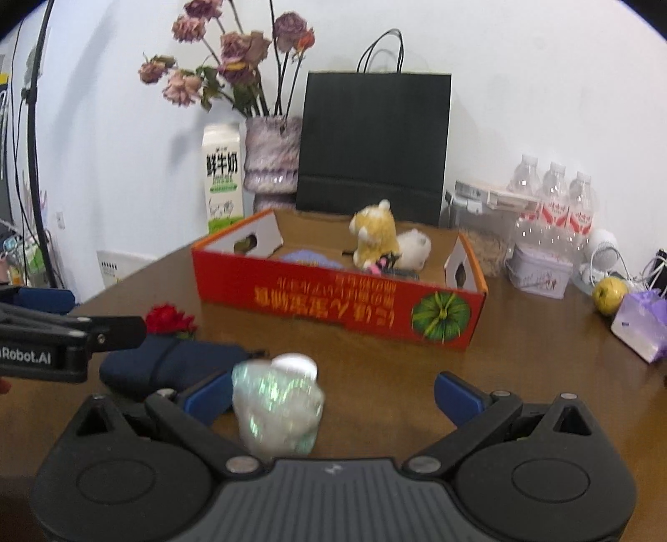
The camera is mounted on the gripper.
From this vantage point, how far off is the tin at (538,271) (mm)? Roughly 426 mm
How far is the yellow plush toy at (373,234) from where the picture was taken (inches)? Roughly 15.4 in
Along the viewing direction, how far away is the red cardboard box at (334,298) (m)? Roughly 0.312 m
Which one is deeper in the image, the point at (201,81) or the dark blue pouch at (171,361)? The point at (201,81)
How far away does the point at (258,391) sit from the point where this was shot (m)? Roughly 0.168 m
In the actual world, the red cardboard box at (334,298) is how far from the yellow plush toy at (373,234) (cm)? Roughly 12.6 cm
